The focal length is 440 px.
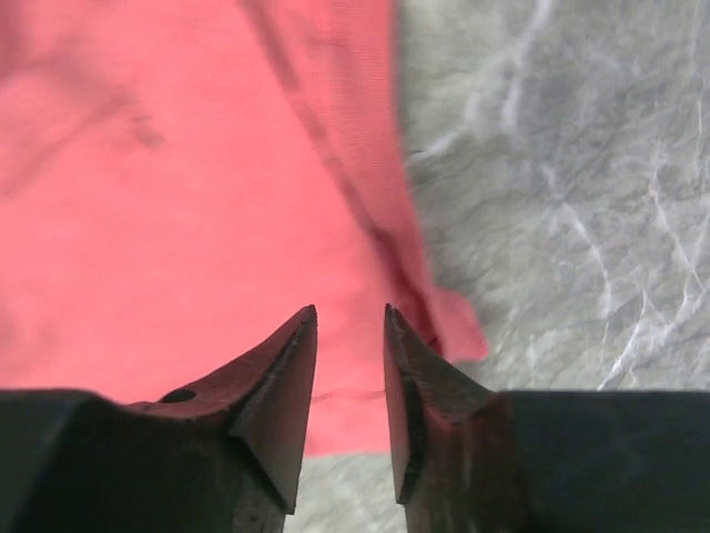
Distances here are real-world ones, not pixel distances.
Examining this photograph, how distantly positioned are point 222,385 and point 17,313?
6.69 inches

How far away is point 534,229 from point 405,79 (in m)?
0.085

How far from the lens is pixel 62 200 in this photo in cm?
17.5

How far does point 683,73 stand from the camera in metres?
0.169

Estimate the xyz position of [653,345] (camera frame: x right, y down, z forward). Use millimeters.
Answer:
(147, 41, 219)

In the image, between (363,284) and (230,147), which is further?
(363,284)

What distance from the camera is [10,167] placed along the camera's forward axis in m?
0.169

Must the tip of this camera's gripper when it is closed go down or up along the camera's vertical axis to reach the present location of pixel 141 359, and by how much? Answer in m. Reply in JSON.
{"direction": "down", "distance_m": 0.027}

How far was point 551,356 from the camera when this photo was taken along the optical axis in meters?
0.218

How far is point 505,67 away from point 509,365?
0.454ft

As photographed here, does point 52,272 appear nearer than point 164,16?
No

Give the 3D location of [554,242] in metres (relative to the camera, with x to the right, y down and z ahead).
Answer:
(0.085, -0.010, 0.194)

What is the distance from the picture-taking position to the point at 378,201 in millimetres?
183

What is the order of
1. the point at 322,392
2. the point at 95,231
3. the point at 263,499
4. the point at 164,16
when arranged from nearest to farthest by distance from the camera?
the point at 263,499 → the point at 164,16 → the point at 95,231 → the point at 322,392

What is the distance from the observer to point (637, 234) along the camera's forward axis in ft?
0.639

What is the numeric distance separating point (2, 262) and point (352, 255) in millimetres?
149

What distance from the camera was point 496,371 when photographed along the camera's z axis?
0.720 feet

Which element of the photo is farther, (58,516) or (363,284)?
(363,284)

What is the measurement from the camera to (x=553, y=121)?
0.174 metres

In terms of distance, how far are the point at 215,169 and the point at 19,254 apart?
0.094m

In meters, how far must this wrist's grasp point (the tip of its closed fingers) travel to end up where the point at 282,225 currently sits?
0.057

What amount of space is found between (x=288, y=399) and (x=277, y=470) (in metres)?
0.015

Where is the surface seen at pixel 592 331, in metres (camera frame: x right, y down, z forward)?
(0.113, 0.033, 0.213)

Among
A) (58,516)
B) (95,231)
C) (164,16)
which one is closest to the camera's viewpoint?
(58,516)

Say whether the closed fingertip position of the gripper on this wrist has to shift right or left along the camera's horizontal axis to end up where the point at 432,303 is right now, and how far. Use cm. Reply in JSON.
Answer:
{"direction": "right", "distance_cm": 3.7}

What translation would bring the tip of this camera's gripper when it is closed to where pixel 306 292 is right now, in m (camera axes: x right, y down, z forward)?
(-0.020, -0.006, 0.048)

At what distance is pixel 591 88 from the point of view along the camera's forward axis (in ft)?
0.556
